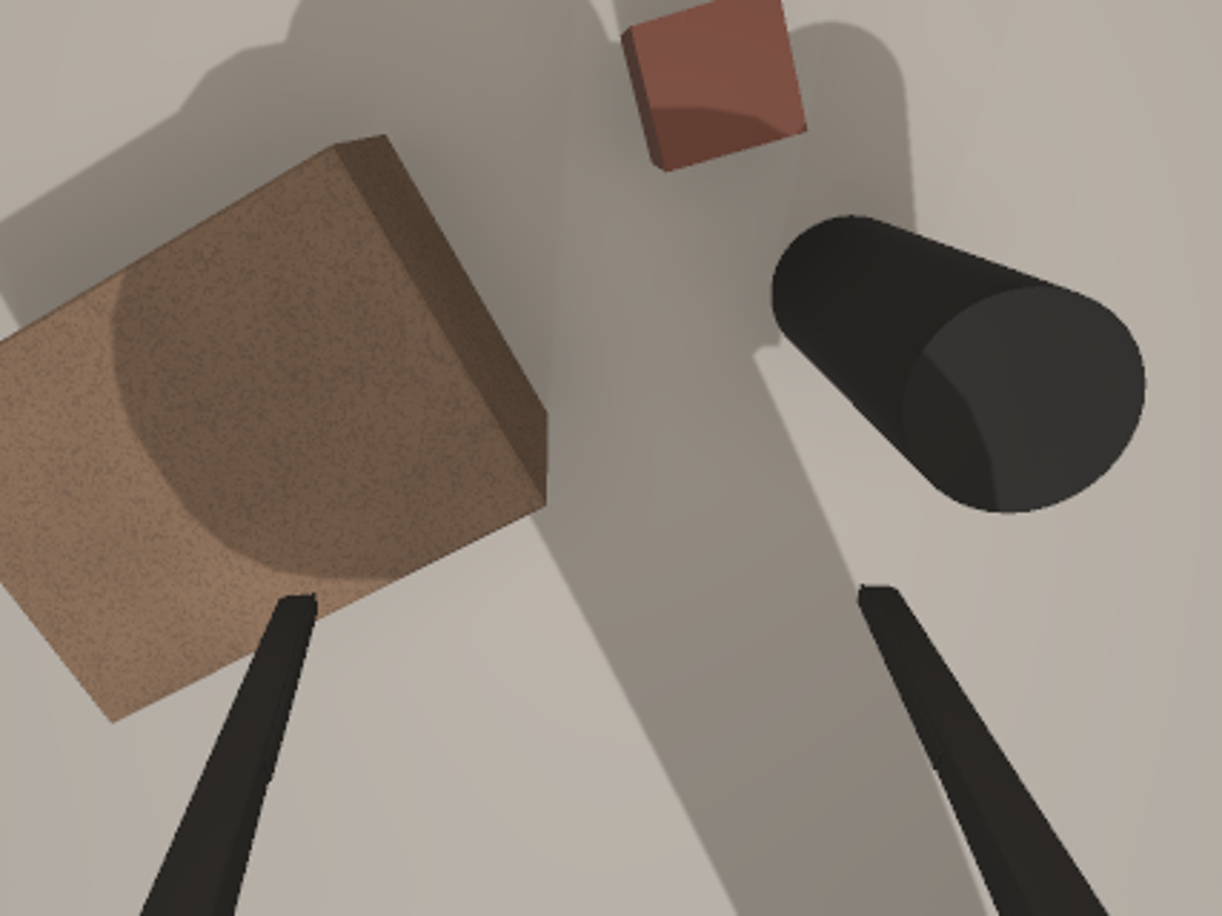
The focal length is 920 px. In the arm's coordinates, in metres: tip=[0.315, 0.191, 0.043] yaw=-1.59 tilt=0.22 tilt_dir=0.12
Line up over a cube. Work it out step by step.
Cube: at (714, 78)
Going straight down, the gripper lands at: (578, 457)
Offset right in the image ≈ 0.025 m
Offset up in the image ≈ 0.089 m
Image right, in the arm's axes = (cos(yaw), sin(yaw)) = (cos(-1.59), sin(-1.59)) = (-0.019, -1.000)
Image up, in the arm's axes = (-sin(yaw), cos(yaw)) = (1.000, -0.019)
Move = offset right × image right + offset up × image up = 0.025 × (-0.019, -1.000) + 0.089 × (1.000, -0.019) = (0.089, -0.027) m
New position = tip + move = (0.315, 0.191) + (0.089, -0.027) = (0.404, 0.164) m
Length of the move = √(0.089² + (-0.027)²) = 0.093 m
Lined up to begin with (within 0.02 m)? 0.093 ≥ 0.02, so no
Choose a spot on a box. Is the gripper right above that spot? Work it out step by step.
Box: at (236, 430)
Going straight down, the gripper lands at: (578, 457)
Offset right in the image ≈ -0.065 m
Offset up in the image ≈ 0.027 m
Image right, in the arm's axes = (cos(yaw), sin(yaw)) = (cos(-1.59), sin(-1.59)) = (-0.019, -1.000)
Image up, in the arm's axes = (-sin(yaw), cos(yaw)) = (1.000, -0.019)
Move = offset right × image right + offset up × image up = -0.065 × (-0.019, -1.000) + 0.027 × (1.000, -0.019) = (0.028, 0.064) m
New position = tip + move = (0.315, 0.191) + (0.028, 0.064) = (0.343, 0.255) m
Length of the move = √(0.028² + 0.064²) = 0.070 m
Lined up (within 0.02 m)? 0.070 ≥ 0.02, so no
